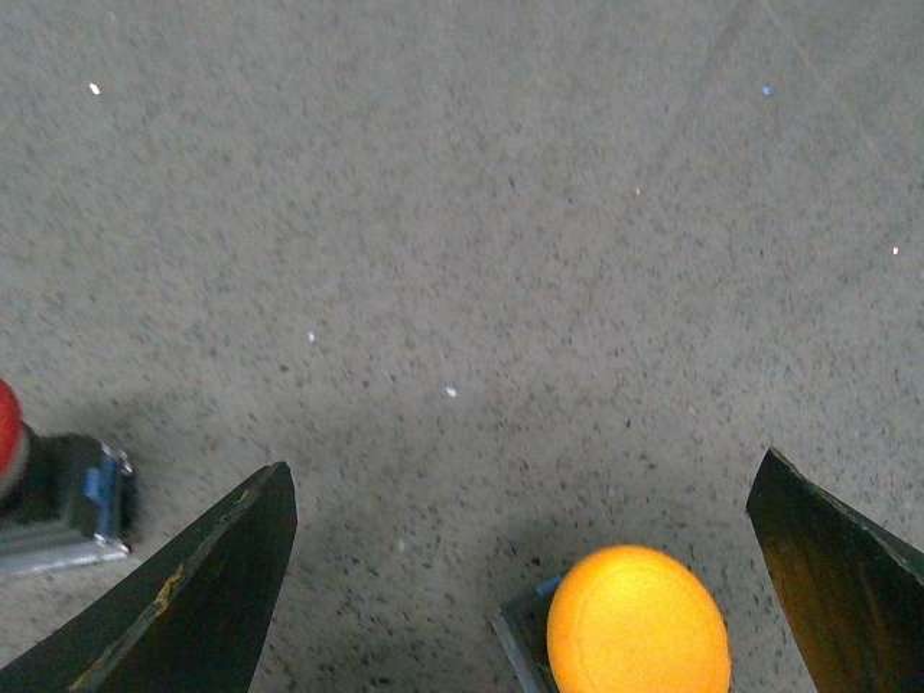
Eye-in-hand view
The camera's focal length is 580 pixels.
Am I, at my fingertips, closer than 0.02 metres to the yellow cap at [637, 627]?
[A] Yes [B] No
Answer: [B]
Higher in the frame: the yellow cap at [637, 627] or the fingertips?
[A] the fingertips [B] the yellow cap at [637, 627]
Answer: [A]
